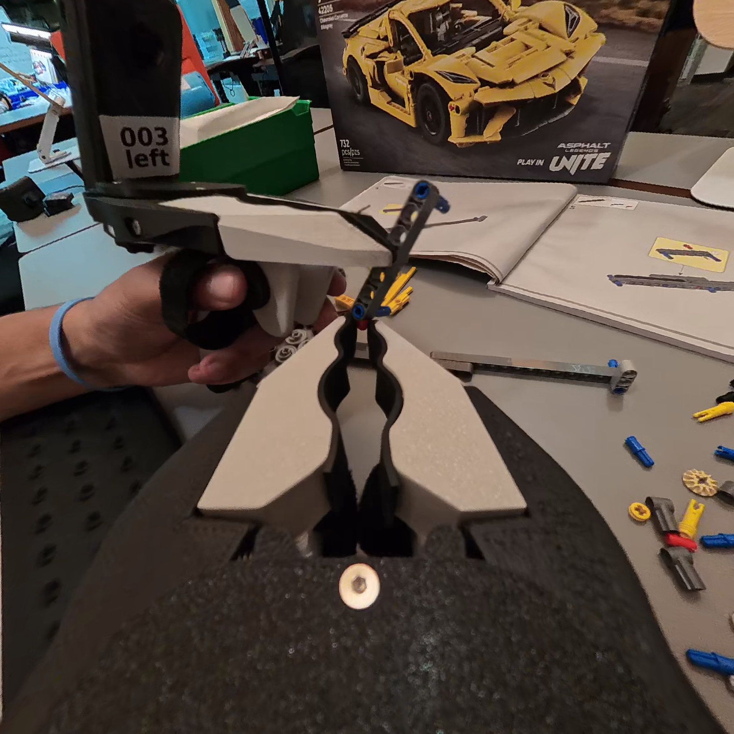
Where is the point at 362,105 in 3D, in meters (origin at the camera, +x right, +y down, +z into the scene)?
(-0.006, -0.371, 0.457)

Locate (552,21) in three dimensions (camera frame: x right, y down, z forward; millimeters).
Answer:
(178, -332, 308)

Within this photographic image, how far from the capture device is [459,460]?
7.4 centimetres

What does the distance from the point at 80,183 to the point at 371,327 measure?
1.057 m

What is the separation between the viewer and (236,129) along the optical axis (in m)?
0.419

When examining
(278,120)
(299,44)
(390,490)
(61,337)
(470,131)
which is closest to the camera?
(390,490)

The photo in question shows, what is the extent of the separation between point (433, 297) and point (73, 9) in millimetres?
255

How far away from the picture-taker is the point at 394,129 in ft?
1.495

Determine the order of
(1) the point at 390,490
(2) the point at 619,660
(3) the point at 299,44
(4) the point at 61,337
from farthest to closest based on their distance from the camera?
(3) the point at 299,44 > (4) the point at 61,337 > (1) the point at 390,490 > (2) the point at 619,660

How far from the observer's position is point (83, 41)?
13.3 centimetres

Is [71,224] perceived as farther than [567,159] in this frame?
Yes

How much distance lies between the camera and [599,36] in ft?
0.984

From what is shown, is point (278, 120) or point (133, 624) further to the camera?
point (278, 120)

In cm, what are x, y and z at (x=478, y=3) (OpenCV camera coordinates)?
(11.4, -37.1, 32.7)

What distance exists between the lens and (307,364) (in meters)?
0.105

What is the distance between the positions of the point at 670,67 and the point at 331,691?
2694 millimetres

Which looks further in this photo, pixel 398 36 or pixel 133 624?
pixel 398 36

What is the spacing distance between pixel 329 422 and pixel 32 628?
0.190 metres

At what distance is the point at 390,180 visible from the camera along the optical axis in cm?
48.3

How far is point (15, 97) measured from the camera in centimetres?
259.2

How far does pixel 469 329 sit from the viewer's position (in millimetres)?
261

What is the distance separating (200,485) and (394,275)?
9.2 cm

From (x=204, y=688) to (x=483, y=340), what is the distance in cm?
24.4
